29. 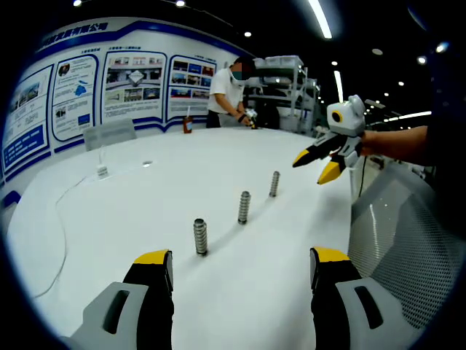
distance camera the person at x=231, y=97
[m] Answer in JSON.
{"estimate_m": 1.41}
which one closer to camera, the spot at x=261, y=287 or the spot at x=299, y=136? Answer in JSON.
{"estimate": "spot at x=261, y=287"}
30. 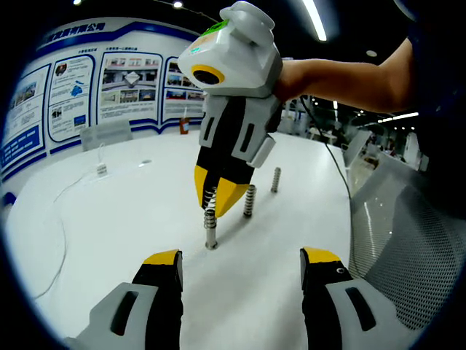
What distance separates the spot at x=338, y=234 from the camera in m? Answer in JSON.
{"estimate_m": 0.22}
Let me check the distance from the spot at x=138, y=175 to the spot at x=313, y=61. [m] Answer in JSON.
{"estimate_m": 0.46}
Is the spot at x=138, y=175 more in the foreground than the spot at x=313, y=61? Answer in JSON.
{"estimate": false}
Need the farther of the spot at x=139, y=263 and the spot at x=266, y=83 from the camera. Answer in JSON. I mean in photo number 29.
{"estimate": "spot at x=266, y=83"}
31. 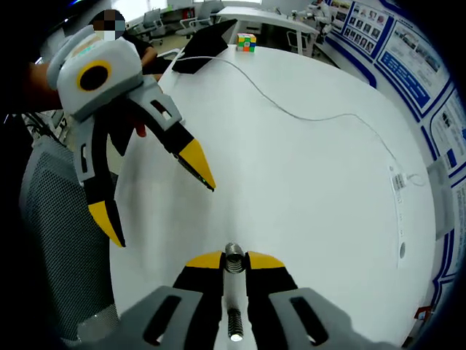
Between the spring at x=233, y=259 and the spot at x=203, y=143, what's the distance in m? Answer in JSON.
{"estimate_m": 0.17}
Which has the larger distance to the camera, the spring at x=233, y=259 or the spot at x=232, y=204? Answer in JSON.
{"estimate": "spot at x=232, y=204"}
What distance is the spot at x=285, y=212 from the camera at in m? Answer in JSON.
{"estimate_m": 0.19}
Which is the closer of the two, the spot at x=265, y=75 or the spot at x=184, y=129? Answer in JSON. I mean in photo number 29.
{"estimate": "spot at x=184, y=129"}
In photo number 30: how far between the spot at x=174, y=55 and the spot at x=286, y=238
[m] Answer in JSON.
{"estimate_m": 2.69}
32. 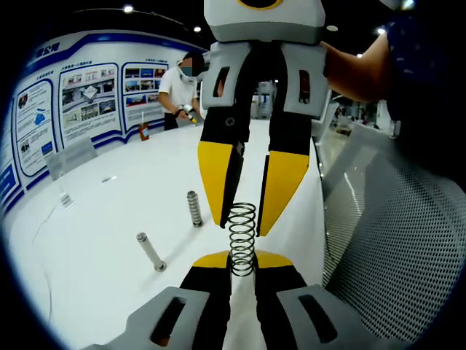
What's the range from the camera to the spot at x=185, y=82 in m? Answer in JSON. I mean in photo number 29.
{"estimate_m": 2.03}
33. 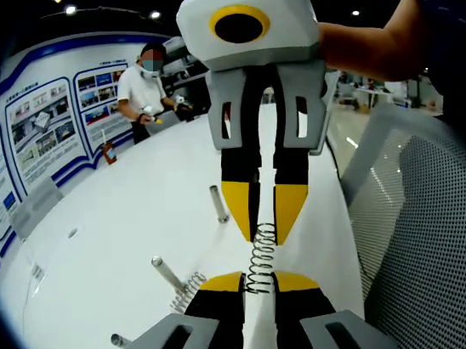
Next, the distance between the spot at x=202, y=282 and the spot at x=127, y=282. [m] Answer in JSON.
{"estimate_m": 0.12}
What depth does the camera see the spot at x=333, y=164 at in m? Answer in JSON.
{"estimate_m": 0.35}
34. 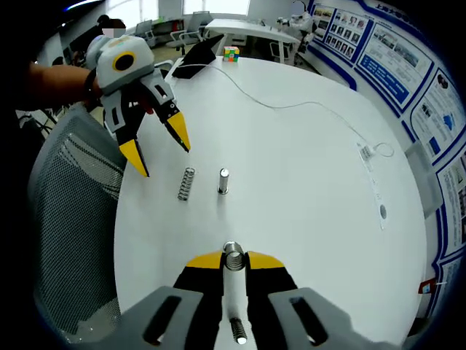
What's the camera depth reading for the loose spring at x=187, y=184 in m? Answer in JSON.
{"estimate_m": 0.23}
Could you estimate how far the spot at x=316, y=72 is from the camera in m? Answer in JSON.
{"estimate_m": 2.42}
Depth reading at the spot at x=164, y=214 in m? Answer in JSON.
{"estimate_m": 0.21}
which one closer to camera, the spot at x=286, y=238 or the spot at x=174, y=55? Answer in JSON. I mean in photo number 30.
{"estimate": "spot at x=286, y=238"}
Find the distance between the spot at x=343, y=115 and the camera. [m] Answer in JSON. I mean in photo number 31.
{"estimate_m": 0.28}
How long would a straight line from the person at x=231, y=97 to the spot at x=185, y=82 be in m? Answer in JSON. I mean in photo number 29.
{"estimate_m": 1.24}
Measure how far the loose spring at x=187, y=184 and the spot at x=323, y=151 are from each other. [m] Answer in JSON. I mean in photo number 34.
{"estimate_m": 0.29}
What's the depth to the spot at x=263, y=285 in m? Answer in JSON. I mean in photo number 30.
{"estimate_m": 0.14}
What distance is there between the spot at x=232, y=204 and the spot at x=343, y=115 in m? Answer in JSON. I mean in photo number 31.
{"estimate_m": 0.33}
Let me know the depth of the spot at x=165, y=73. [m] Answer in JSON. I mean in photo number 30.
{"estimate_m": 1.72}
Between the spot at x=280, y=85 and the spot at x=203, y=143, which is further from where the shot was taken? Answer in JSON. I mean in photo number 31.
{"estimate": "spot at x=280, y=85"}
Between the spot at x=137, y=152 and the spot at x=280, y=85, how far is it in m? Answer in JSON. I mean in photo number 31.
{"estimate_m": 0.33}
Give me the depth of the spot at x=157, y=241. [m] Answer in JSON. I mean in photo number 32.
{"estimate_m": 0.19}
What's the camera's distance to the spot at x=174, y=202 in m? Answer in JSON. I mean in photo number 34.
{"estimate_m": 0.22}
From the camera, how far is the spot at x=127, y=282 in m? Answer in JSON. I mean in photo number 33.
{"estimate_m": 0.18}
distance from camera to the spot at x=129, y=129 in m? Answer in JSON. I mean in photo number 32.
{"estimate_m": 1.83}
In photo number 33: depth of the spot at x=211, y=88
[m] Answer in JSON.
{"estimate_m": 0.12}
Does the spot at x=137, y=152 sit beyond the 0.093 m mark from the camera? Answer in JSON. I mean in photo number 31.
{"estimate": true}
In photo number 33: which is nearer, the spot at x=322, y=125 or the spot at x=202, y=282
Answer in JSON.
{"estimate": "spot at x=322, y=125"}
